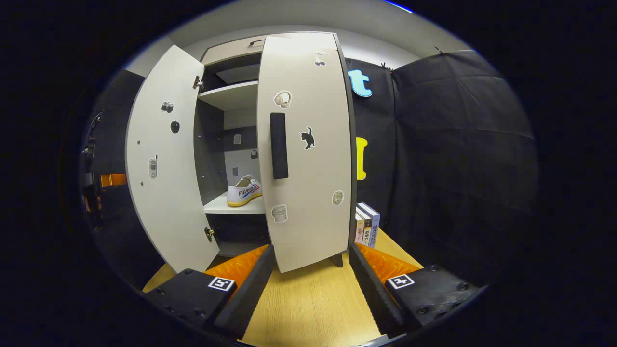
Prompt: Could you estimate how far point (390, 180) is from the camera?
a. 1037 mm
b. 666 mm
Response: a

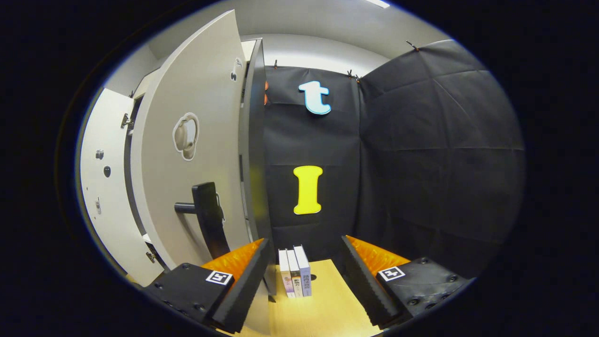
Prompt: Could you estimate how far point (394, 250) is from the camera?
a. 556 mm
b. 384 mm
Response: a

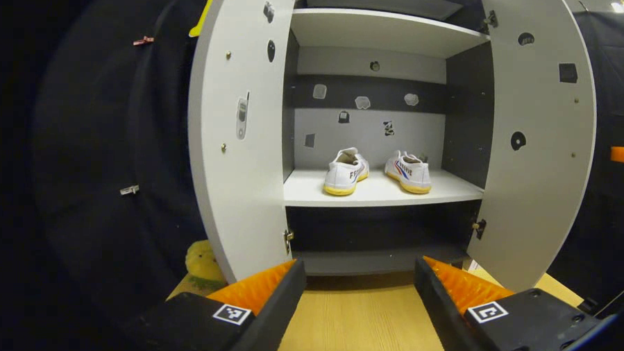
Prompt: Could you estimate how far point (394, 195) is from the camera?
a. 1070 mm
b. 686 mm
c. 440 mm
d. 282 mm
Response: c

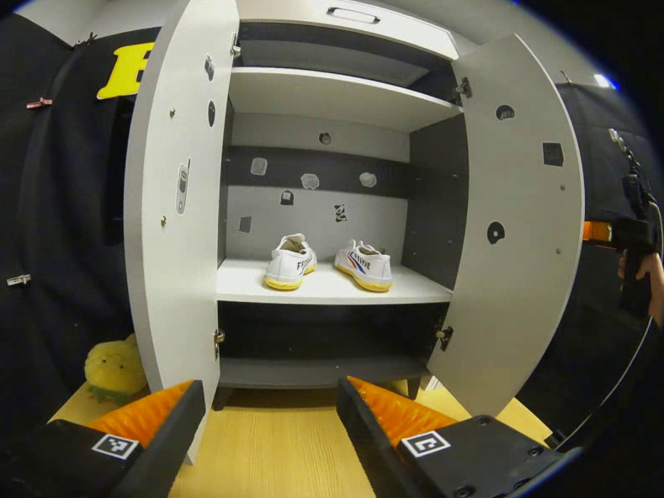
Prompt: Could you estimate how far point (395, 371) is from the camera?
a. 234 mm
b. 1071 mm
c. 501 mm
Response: c

